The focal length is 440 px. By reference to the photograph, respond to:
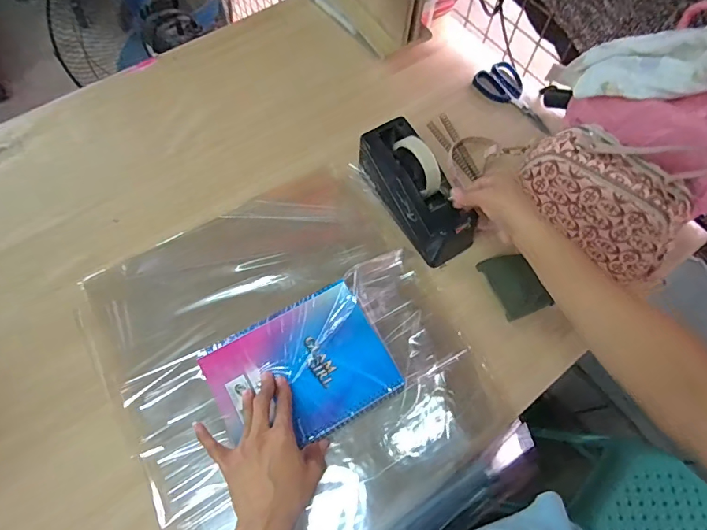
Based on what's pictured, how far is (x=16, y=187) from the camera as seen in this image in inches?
27.34

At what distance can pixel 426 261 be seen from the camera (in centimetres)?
64.2

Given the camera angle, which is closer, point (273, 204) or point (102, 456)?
point (102, 456)

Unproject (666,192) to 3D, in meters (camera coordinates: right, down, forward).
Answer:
(0.382, -0.088, 0.521)

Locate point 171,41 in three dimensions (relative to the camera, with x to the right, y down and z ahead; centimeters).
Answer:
(-39.8, -49.0, 97.7)

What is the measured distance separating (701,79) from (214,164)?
686 millimetres

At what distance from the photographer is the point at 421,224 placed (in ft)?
2.01

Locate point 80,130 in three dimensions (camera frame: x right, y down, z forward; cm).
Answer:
(-44.9, -22.2, 74.1)

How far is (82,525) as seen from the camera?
54.2 cm

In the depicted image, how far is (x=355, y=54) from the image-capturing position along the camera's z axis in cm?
81.2

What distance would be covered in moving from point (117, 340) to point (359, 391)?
33.6 centimetres

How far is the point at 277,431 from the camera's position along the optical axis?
17.63 inches

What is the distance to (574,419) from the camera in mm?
1338

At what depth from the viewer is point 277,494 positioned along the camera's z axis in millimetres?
408

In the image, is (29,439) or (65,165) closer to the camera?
(29,439)

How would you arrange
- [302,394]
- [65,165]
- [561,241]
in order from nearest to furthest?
[561,241]
[302,394]
[65,165]

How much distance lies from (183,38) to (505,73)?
69.5cm

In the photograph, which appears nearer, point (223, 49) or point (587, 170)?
point (587, 170)

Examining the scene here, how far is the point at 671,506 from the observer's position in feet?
2.54

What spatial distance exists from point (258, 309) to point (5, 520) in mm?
387

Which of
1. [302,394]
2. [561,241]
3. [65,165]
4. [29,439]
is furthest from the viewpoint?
[65,165]

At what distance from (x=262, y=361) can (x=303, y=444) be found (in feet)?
0.35

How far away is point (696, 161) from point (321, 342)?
0.53 m
